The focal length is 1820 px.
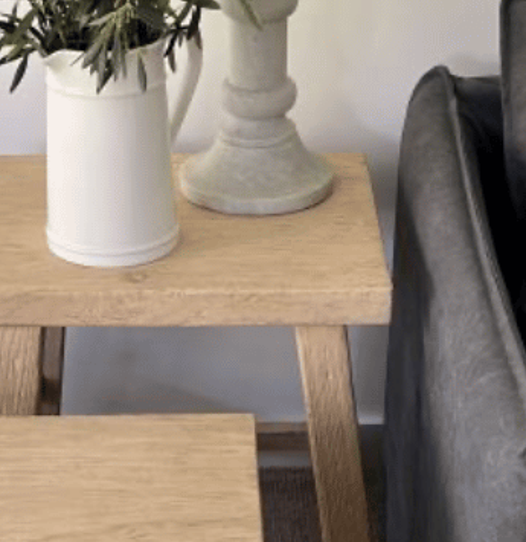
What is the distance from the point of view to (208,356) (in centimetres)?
252

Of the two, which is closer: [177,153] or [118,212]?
[118,212]

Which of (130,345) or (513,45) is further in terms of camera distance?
(130,345)

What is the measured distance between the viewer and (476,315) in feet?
5.82

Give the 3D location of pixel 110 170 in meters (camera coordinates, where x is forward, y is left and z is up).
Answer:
(1.91, 0.16, 0.10)

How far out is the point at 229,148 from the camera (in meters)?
2.10

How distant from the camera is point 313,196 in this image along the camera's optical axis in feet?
6.86

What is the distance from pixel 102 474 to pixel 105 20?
43 cm

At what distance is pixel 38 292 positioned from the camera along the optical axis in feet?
6.26

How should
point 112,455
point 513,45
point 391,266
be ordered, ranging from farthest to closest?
point 391,266 → point 513,45 → point 112,455

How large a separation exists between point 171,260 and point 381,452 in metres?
0.68

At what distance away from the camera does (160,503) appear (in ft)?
5.55

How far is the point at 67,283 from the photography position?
192 centimetres

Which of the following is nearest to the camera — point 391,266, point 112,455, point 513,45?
point 112,455

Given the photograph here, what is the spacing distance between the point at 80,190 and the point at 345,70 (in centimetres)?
52

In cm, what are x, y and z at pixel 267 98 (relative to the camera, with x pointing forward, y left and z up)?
(206, 0, 19)

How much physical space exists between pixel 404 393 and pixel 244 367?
0.46 m

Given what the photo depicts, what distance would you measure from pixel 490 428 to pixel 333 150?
0.80m

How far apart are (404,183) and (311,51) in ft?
0.92

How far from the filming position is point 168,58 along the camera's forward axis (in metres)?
1.89

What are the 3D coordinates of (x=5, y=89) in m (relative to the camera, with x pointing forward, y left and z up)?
(2.32, 0.33, 0.23)

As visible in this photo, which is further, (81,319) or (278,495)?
(278,495)

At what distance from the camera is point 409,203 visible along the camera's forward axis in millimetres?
2068
